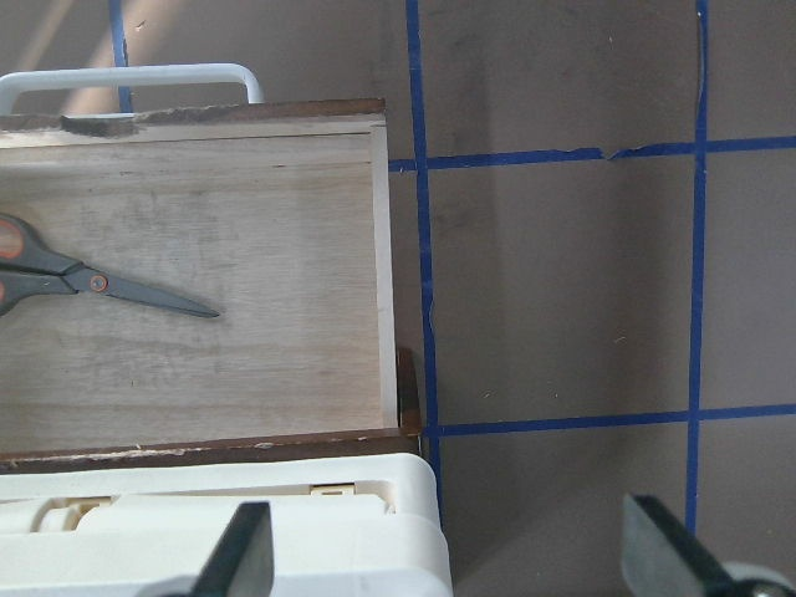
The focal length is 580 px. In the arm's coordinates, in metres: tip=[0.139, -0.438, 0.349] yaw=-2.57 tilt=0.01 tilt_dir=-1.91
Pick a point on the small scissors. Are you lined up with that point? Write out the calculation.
Small scissors: at (34, 270)
Going straight down, the gripper lands at: (413, 329)
Offset right in the picture ≈ -0.249 m
Offset up in the picture ≈ 0.062 m
Picture right, in the arm's axes = (cos(yaw), sin(yaw)) = (cos(-2.57), sin(-2.57)) = (-0.841, -0.541)
Picture up, in the arm's axes = (-sin(yaw), cos(yaw)) = (0.541, -0.841)
Move = offset right × picture right + offset up × picture up = -0.249 × (-0.841, -0.541) + 0.062 × (0.541, -0.841) = (0.243, 0.083) m
Goal = tip + move = (0.139, -0.438) + (0.243, 0.083) = (0.382, -0.355) m
Length of the move = √(0.243² + 0.083²) = 0.257 m
Lined up (within 0.02 m)? 0.257 ≥ 0.02, so no
